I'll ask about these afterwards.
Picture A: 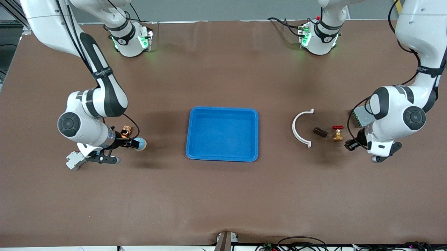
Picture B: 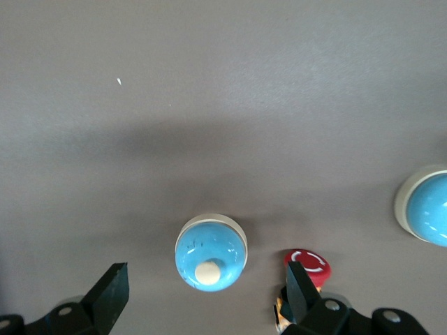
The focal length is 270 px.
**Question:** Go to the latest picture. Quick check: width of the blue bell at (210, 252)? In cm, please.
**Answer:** About 6.0 cm

